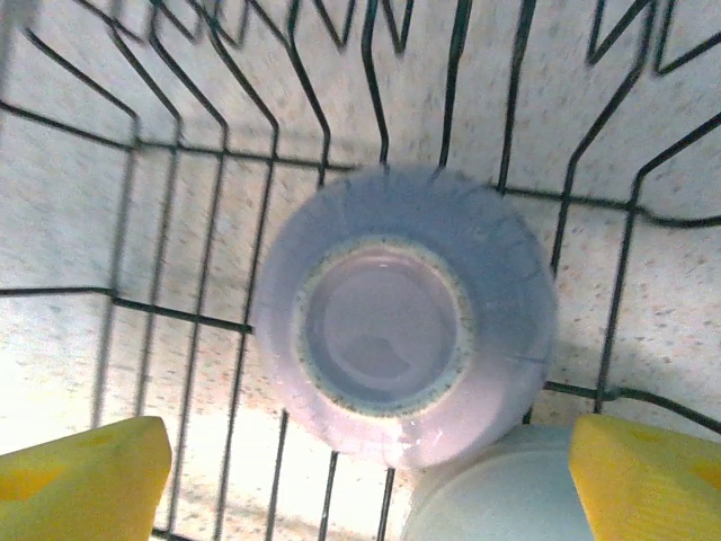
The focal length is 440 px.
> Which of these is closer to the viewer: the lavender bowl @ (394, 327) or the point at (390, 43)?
The lavender bowl @ (394, 327).
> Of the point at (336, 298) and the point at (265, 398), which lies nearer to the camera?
The point at (336, 298).
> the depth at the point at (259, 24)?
About 0.23 meters.
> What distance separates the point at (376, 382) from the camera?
About 0.12 meters.
